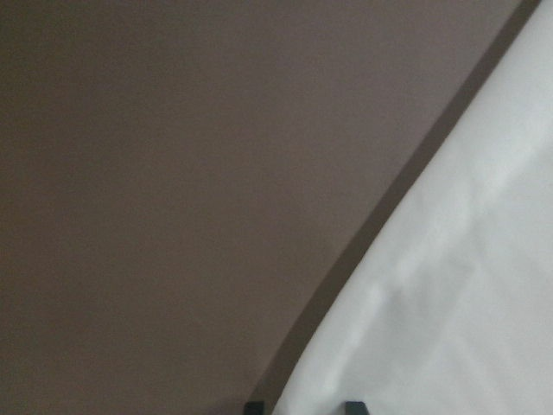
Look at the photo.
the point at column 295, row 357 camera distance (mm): 161
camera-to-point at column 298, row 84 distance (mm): 165
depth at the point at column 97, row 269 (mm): 161
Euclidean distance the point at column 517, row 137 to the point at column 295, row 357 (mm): 128
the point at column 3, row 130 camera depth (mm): 162
